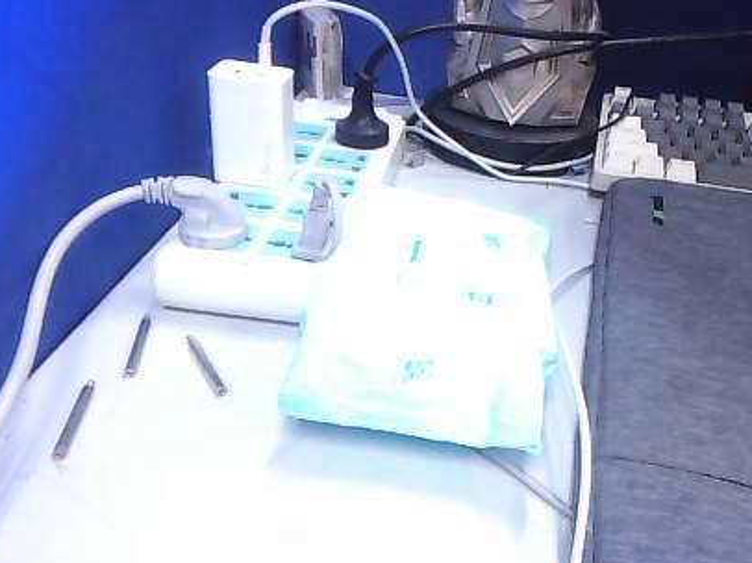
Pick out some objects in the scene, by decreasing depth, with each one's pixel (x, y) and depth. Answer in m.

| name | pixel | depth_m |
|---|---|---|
| black power plug | [363, 128] | 0.590 |
| white charger | [250, 104] | 0.495 |
| white power strip | [262, 276] | 0.441 |
| white tissue pack | [432, 319] | 0.385 |

